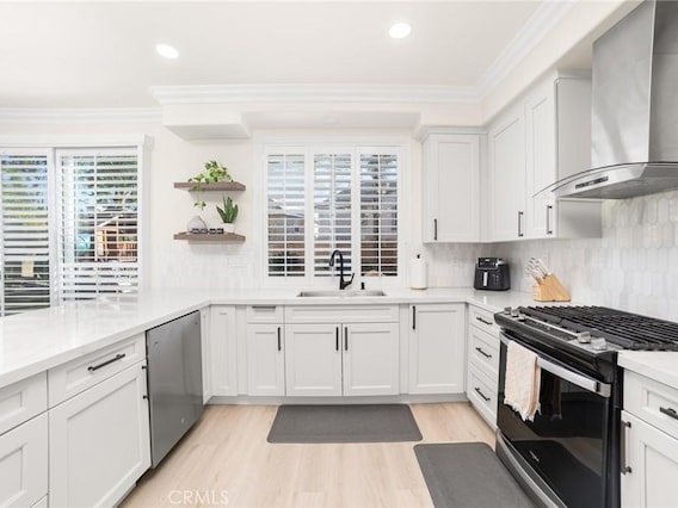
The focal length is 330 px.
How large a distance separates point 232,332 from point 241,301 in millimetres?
273

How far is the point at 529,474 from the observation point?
1.66 metres

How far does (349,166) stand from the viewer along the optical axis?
3341 millimetres

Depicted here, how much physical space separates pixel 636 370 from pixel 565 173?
133 cm

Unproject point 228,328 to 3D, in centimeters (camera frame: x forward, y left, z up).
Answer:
(268, 90, -60)

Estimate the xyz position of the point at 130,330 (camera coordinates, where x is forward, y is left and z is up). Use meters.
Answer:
(1.63, 1.03, -0.38)

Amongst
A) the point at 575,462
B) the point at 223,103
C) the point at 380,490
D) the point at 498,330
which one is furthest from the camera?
the point at 223,103

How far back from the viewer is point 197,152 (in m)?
3.35

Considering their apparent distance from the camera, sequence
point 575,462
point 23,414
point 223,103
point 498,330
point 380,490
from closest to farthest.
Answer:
point 23,414, point 575,462, point 380,490, point 498,330, point 223,103

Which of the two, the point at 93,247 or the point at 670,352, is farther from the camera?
the point at 93,247

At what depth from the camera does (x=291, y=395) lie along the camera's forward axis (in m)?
2.65

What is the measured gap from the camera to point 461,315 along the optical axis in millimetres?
2640

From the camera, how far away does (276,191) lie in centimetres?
333

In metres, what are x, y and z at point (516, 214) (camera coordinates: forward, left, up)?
(2.48, -1.34, 0.30)

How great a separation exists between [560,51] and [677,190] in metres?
0.98

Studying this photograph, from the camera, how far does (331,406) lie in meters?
2.71

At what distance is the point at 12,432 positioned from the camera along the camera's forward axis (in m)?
1.09

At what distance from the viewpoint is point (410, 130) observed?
3.29m

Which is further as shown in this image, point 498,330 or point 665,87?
point 498,330

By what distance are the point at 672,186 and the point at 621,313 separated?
0.71 metres

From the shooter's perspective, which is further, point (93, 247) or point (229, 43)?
point (93, 247)

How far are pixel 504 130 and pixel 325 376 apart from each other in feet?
8.07

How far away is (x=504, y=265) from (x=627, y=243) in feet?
3.59
